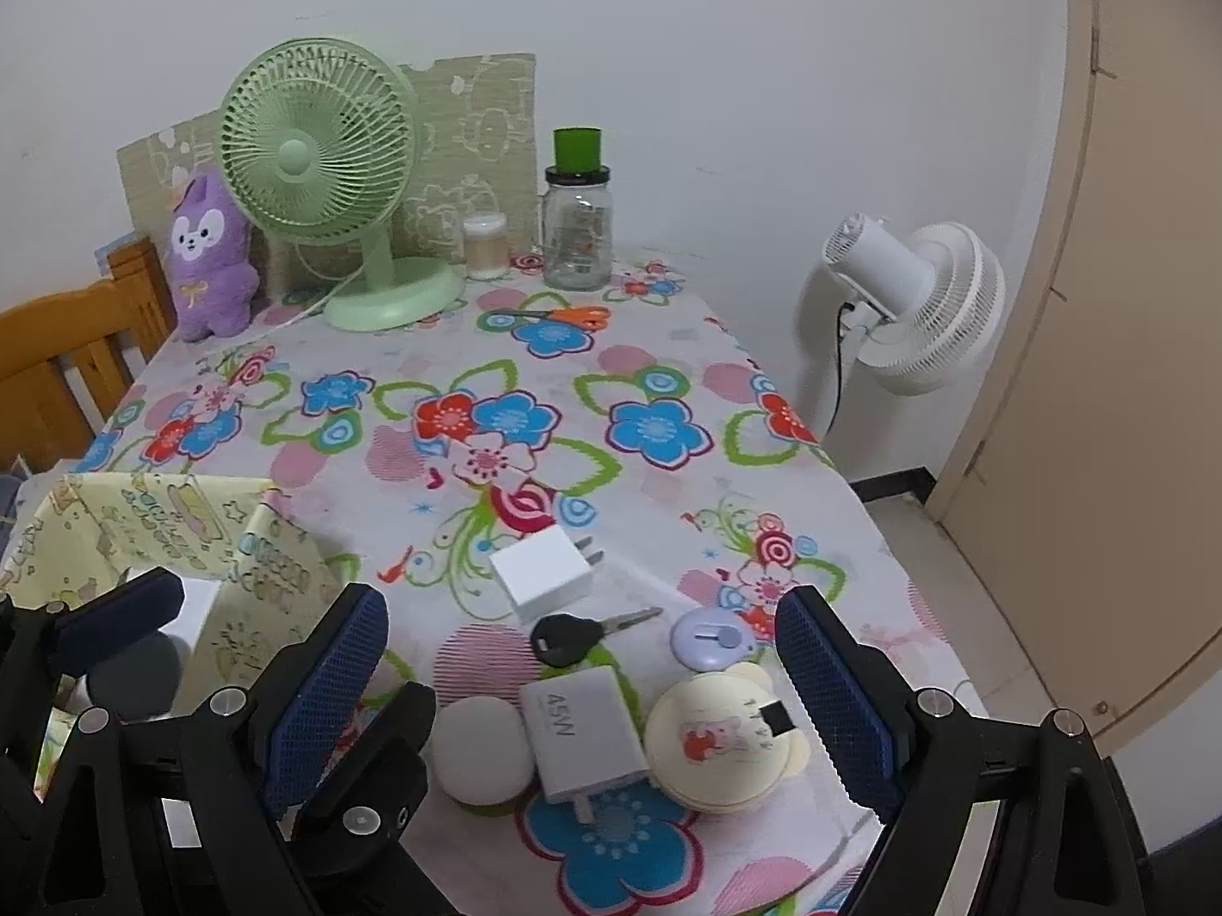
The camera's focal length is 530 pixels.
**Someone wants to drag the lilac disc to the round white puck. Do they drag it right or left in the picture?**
left

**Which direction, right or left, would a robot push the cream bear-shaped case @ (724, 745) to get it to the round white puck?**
left

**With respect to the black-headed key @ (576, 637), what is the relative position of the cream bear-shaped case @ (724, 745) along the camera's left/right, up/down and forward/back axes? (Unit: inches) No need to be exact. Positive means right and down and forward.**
[3, 2, -2]

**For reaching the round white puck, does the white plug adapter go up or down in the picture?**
down

